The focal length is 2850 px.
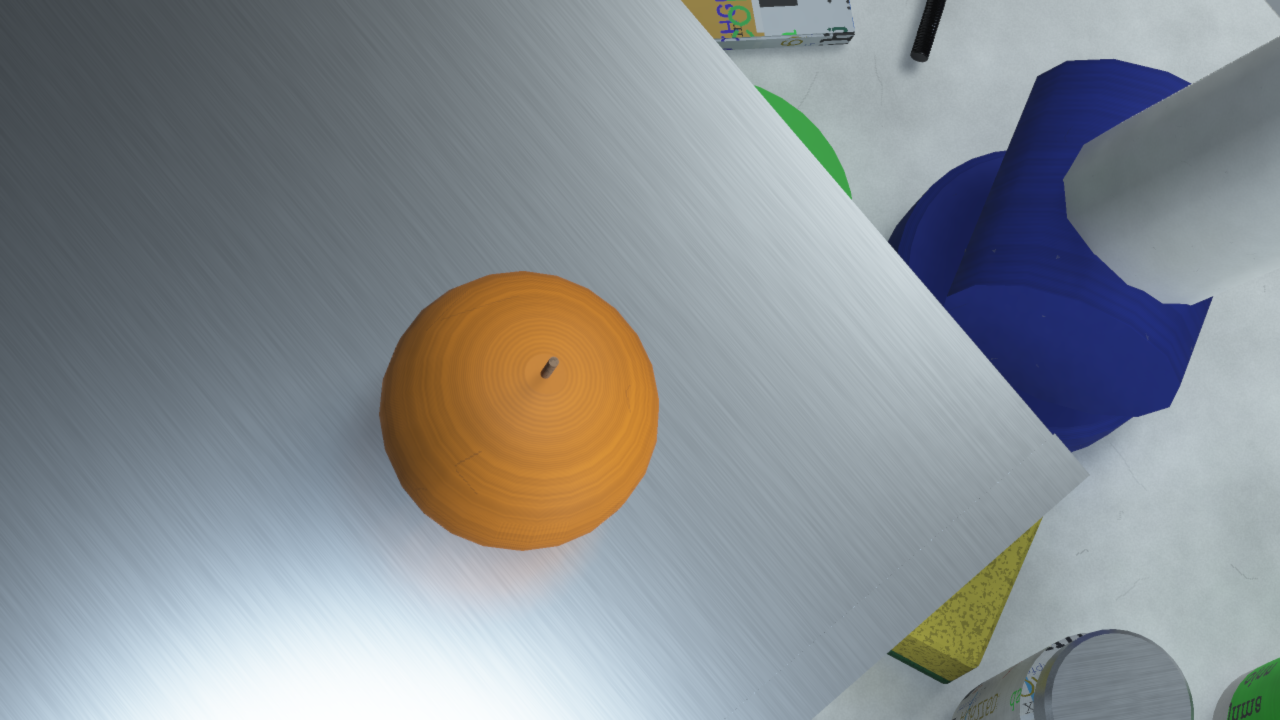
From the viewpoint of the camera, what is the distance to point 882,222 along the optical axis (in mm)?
1164

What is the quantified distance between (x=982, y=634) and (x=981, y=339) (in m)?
0.112

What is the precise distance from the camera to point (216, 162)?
0.758 meters

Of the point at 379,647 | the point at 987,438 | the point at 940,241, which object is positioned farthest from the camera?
the point at 940,241

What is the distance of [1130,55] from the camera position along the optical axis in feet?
3.986

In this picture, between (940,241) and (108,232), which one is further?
(940,241)

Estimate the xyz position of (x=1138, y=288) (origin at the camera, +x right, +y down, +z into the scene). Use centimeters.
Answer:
(17.9, -2.6, 102.3)

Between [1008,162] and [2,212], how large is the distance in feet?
1.482

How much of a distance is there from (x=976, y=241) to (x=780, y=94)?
0.146m

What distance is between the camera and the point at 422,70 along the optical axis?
30.71 inches

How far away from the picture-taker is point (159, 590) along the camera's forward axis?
72.1 cm

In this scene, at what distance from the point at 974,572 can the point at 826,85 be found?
0.439 m

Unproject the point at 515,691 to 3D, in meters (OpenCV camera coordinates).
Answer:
(-0.032, 0.086, 0.735)

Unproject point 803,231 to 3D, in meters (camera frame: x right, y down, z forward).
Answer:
(0.046, -0.036, 0.792)

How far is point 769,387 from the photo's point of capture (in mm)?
776

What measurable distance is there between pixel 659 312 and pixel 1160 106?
0.962 feet

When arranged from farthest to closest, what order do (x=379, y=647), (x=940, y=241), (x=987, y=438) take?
(x=940, y=241) > (x=987, y=438) > (x=379, y=647)

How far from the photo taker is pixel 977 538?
0.777m

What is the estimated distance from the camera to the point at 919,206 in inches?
44.65

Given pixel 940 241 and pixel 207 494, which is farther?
pixel 940 241

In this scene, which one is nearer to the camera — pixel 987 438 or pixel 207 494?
pixel 207 494

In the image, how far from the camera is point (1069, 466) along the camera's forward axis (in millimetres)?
789

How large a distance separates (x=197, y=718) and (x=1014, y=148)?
1.547 feet
